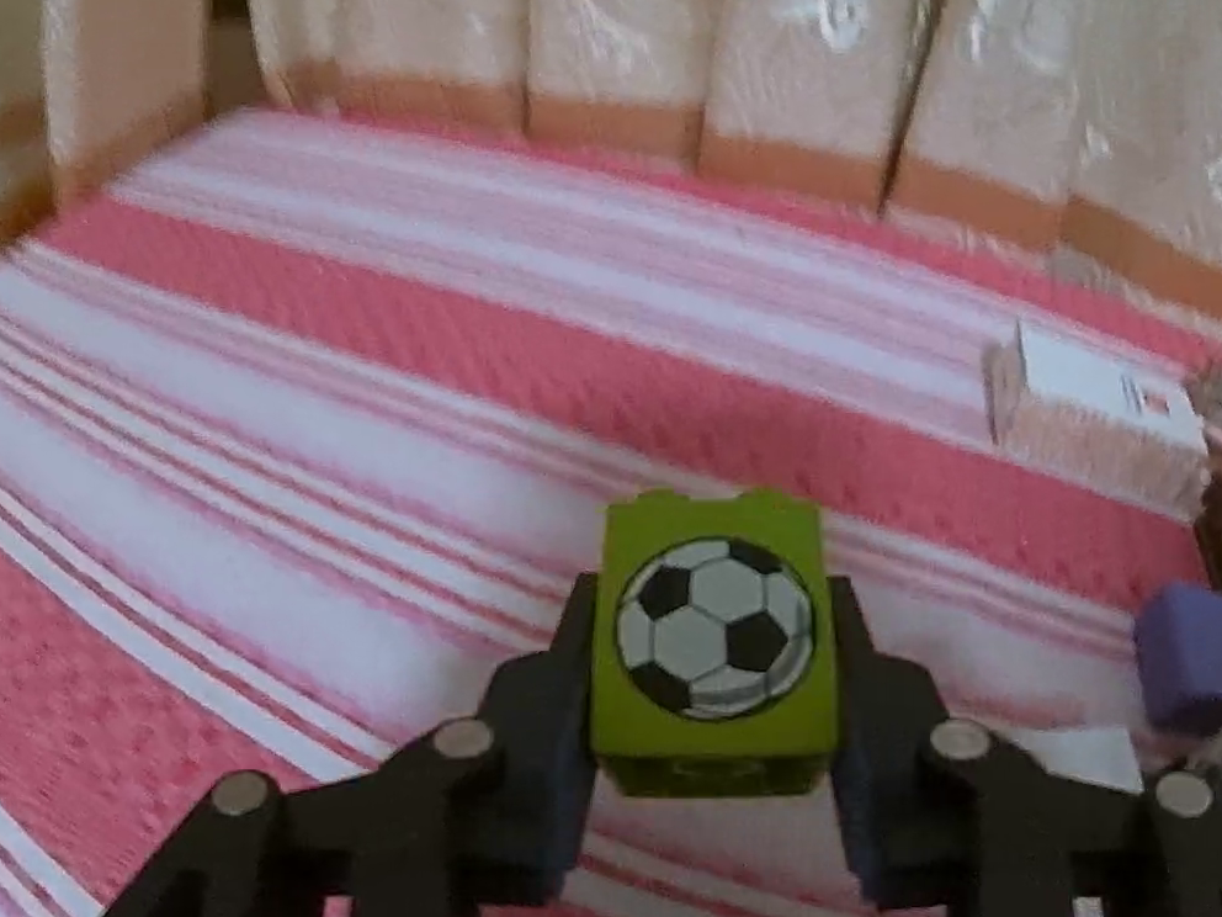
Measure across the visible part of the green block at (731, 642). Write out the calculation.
Actual size ≈ 3.1 cm
Edges: (594, 642), (833, 642)
Apparent size = 833 - 594 = 239 px
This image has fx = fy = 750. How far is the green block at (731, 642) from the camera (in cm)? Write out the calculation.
Depth = focal length * actual size / apparent size = 750 * 3.1 / 239 = 9.7 cm
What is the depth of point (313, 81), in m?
0.376
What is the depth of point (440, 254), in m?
0.273
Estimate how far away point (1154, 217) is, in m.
0.336
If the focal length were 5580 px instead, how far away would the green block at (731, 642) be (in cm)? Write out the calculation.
Depth = focal length * actual size / apparent size = 5580 * 3.1 / 239 = 72.4 cm
